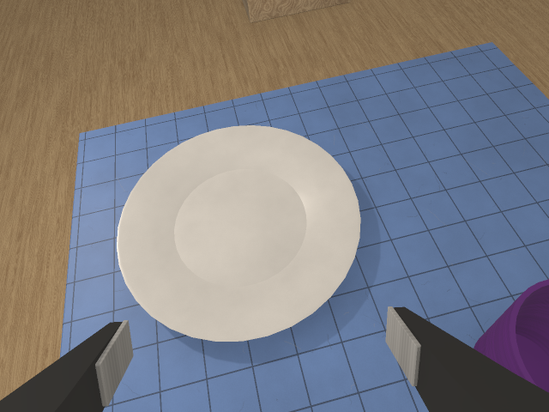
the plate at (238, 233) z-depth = 12.6 inches
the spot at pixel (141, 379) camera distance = 10.4 inches
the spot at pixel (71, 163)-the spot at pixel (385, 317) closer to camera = The spot at pixel (385, 317)
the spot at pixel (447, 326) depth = 10.6 inches
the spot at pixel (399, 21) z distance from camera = 64.3 inches
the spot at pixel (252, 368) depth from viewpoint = 10.4 inches
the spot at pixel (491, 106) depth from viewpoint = 15.2 inches
